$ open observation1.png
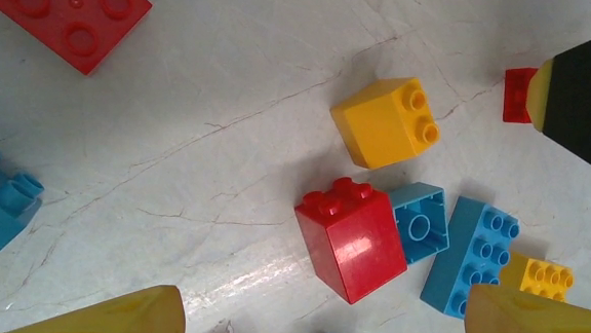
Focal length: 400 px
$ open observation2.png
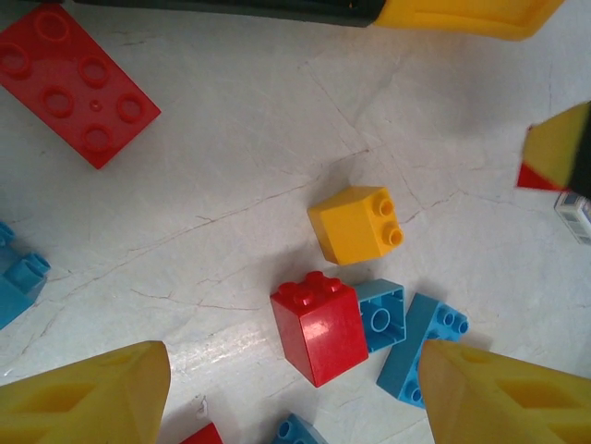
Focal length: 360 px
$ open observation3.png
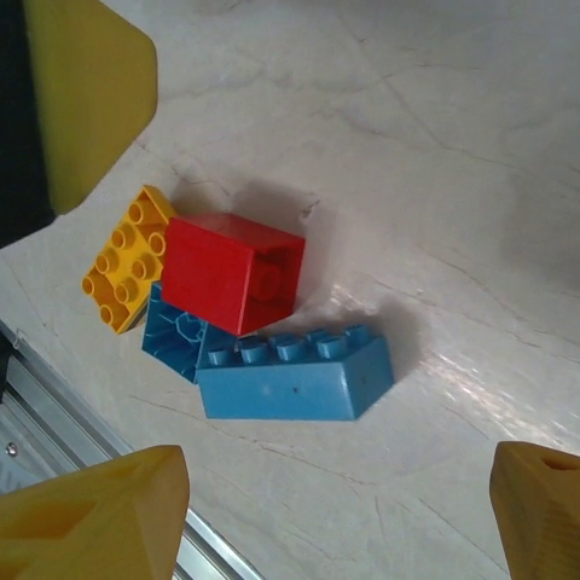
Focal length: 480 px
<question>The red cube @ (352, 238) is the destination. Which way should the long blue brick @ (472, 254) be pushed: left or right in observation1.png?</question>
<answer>left</answer>
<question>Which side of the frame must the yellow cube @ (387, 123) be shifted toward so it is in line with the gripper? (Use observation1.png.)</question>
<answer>left</answer>
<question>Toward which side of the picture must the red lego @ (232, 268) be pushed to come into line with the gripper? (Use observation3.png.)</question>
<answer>right</answer>
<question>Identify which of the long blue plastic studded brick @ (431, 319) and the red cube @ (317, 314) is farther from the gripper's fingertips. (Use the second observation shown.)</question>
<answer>long blue plastic studded brick</answer>
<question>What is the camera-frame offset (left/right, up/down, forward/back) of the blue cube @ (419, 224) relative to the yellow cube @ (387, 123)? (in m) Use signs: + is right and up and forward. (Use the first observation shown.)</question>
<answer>(+0.020, -0.048, +0.025)</answer>
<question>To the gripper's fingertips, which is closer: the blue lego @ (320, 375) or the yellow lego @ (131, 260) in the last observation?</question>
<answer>blue lego</answer>
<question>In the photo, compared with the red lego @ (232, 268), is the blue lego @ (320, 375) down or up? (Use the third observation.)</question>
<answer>down</answer>
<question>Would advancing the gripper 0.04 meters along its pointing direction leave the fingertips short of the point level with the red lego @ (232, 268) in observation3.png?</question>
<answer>yes</answer>
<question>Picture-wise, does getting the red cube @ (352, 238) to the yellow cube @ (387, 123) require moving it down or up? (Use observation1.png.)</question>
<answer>up</answer>
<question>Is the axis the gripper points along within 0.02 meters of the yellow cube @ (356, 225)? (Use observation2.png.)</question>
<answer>no</answer>
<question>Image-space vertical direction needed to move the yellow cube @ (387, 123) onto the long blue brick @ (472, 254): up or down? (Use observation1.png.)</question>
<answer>down</answer>
